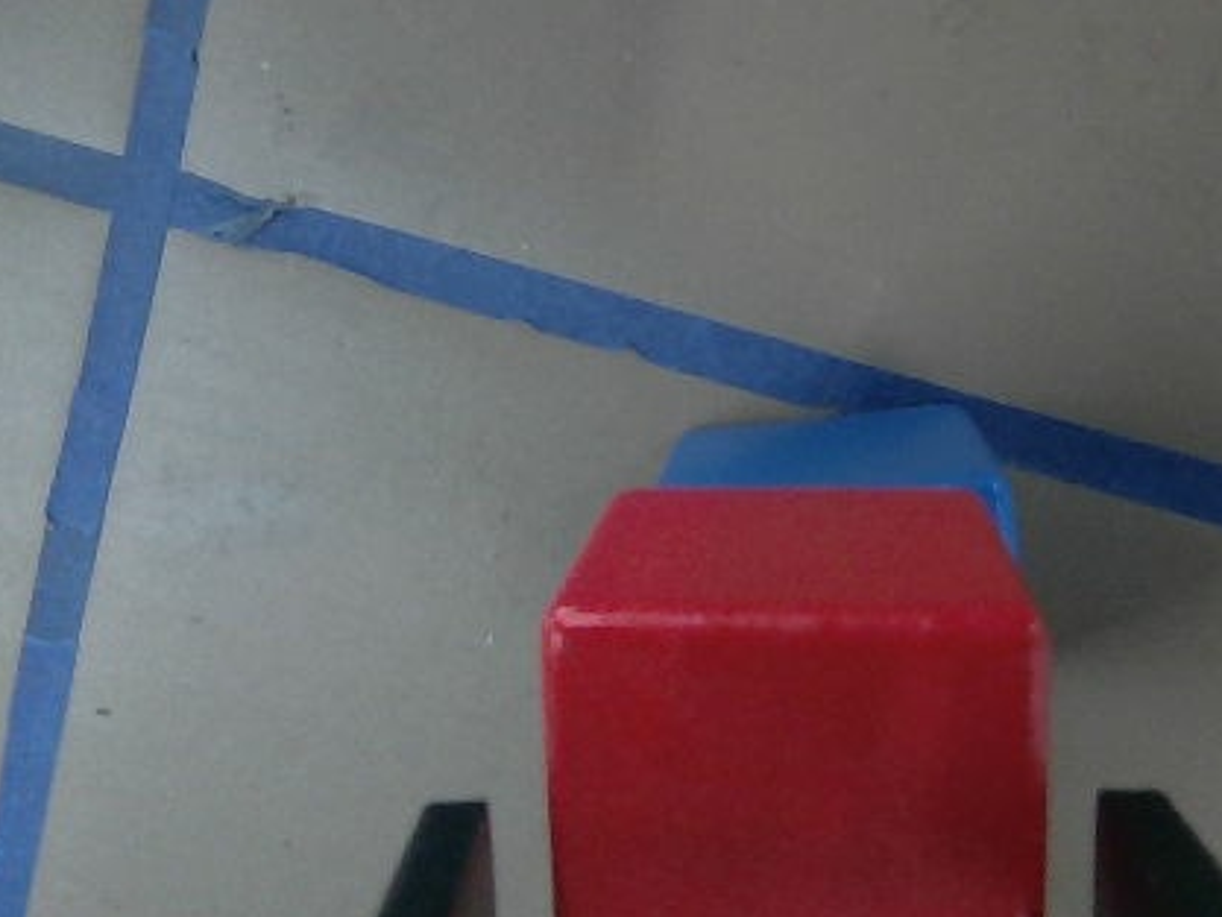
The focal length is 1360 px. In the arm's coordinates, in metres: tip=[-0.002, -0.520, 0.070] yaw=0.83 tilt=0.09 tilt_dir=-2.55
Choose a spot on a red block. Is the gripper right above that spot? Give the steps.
Red block: at (798, 760)
Spot straight below the gripper: (789, 856)
Offset right in the picture ~ 0.002 m
Offset up in the picture ~ 0.020 m
Picture right, in the arm's axes = (cos(yaw), sin(yaw)) = (cos(0.83), sin(0.83)) = (0.675, 0.738)
Picture up, in the arm's axes = (-sin(yaw), cos(yaw)) = (-0.738, 0.675)
Move = offset right * picture right + offset up * picture up = 0.002 * (0.675, 0.738) + 0.020 * (-0.738, 0.675) = (-0.013, 0.015) m
Target = tip + move = (-0.002, -0.520) + (-0.013, 0.015) = (-0.015, -0.505) m
Length of the move = sqrt((-0.013)**2 + 0.015**2) = 0.01985 m
Lined up (within 0.02 m)? 0.01985 < 0.02, so yes
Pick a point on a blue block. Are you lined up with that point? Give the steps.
Blue block: at (848, 461)
Spot straight below the gripper: (789, 856)
Offset right in the picture ~ 0.008 m
Offset up in the picture ~ 0.040 m
Picture right, in the arm's axes = (cos(yaw), sin(yaw)) = (cos(0.83), sin(0.83)) = (0.675, 0.738)
Picture up, in the arm's axes = (-sin(yaw), cos(yaw)) = (-0.738, 0.675)
Move = offset right * picture right + offset up * picture up = 0.008 * (0.675, 0.738) + 0.040 * (-0.738, 0.675) = (-0.024, 0.033) m
Target = tip + move = (-0.002, -0.520) + (-0.024, 0.033) = (-0.026, -0.487) m
Length of the move = sqrt((-0.024)**2 + 0.033**2) = 0.041 m
Lined up (within 0.02 m)? 0.041 >= 0.02, so no
